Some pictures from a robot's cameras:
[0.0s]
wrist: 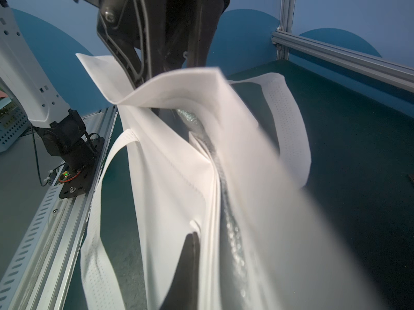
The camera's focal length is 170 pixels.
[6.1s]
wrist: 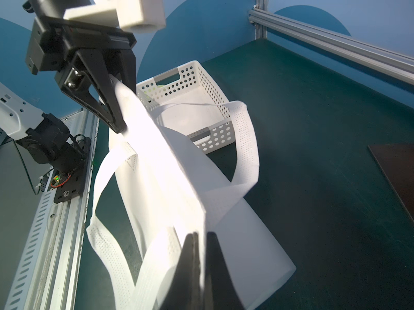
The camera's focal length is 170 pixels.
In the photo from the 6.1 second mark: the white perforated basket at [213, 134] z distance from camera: 362 millimetres
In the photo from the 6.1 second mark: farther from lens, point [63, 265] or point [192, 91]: point [192, 91]
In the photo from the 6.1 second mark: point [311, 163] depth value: 357 millimetres
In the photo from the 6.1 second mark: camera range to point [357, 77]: 459 millimetres
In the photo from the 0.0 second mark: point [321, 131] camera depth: 417 millimetres
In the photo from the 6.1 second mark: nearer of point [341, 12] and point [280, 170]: point [280, 170]
